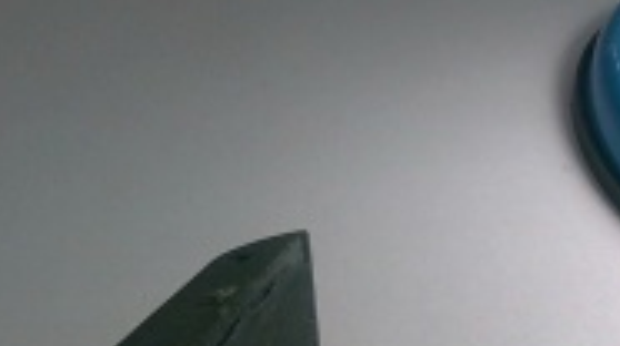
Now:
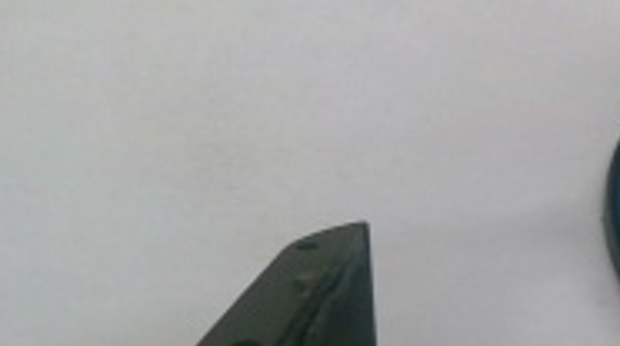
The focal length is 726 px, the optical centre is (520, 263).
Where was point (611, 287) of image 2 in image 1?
[575, 163]
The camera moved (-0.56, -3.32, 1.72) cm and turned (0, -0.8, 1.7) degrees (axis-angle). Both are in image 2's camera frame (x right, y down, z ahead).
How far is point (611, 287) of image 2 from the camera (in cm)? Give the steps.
In image 1: (575, 163)
Lens distortion: small
Without the rotation = (575, 163) rotated by (0, 0.8, -1.7) degrees = (582, 161)
Disparity in y = 161 - 287 = -126 px
Pixels from centre = 161 - 263 = -102 px
Depth = (focal length × move down - pixels from centre × move ahead) / disparity = (726 × (-3.32) - (-102) × 1.72) / (-126) = (-2410.32 - (-175.44)) / (-126) = -2234.88 / (-126) = 17.7 cm
